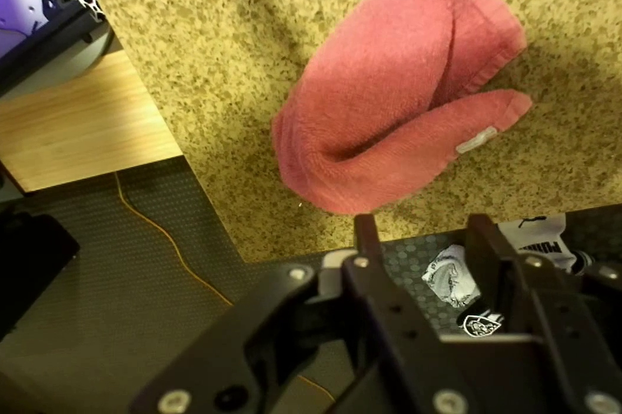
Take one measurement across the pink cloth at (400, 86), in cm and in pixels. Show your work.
Physical size ≈ 17.7 cm
Edges: (280, 170), (509, 11)
Apparent size = sqrt((509 - 280)^2 + (170 - 11)^2) = 279 px
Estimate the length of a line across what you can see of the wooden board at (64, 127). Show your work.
Physical size ≈ 11.7 cm
Edges: (48, 88), (86, 177)
Apparent size = sqrt((86 - 48)^2 + (177 - 88)^2) = 97 px
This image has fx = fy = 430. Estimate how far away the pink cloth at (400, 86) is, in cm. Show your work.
Distance from the camera = focal length * physical size / apparent size = 430 * 17.7 / 279 = 27.3 cm
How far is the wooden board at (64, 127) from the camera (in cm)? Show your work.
Distance from the camera = focal length * physical size / apparent size = 430 * 11.7 / 97 = 51.9 cm
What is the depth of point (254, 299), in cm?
10.8
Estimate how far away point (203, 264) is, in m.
1.712
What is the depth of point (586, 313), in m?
0.096
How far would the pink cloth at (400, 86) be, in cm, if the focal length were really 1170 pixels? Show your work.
Distance from the camera = focal length * physical size / apparent size = 1170 * 17.7 / 279 = 74.2 cm
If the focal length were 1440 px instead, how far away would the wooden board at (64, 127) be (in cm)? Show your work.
Distance from the camera = focal length * physical size / apparent size = 1440 * 11.7 / 97 = 173.7 cm
